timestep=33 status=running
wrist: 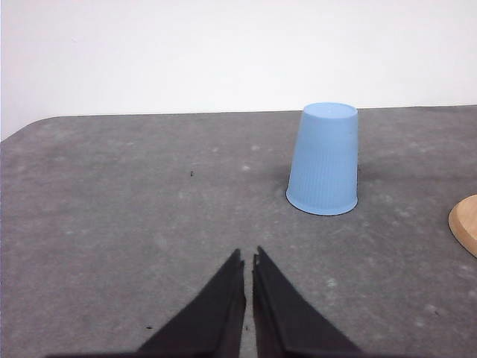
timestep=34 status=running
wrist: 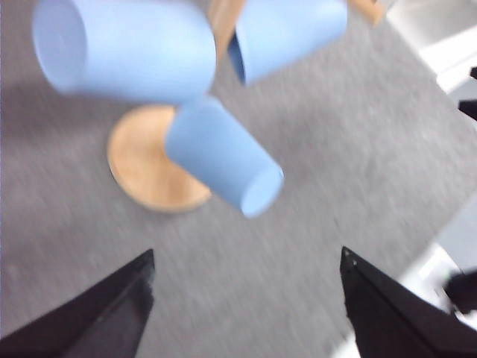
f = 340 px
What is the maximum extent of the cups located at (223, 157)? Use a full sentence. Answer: End to end, the cups located at (223, 157) spans about 0.13 meters.
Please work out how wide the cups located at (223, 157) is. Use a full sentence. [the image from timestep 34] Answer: The estimated width of the cups located at (223, 157) is 0.07 meters.
